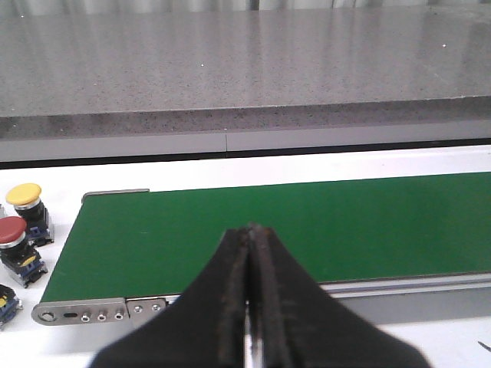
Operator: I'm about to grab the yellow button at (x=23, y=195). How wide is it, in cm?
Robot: 3.6 centimetres.
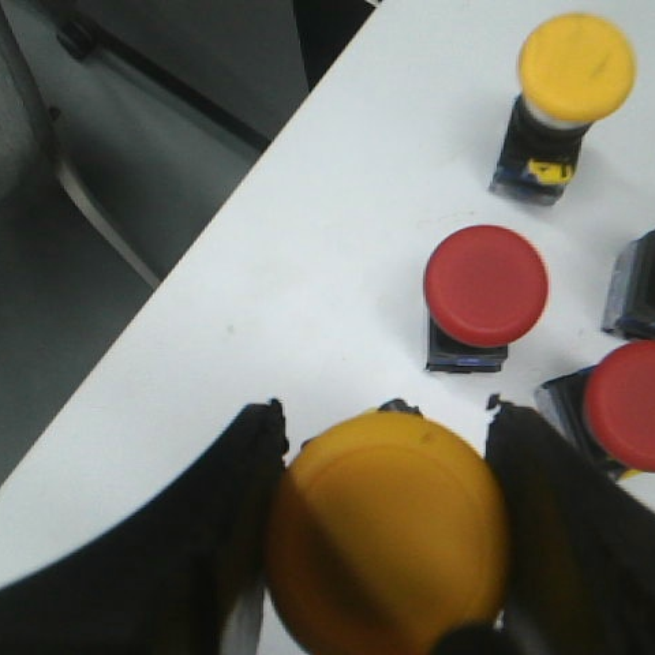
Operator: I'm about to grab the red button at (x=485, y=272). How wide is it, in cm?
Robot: 3.7 centimetres.
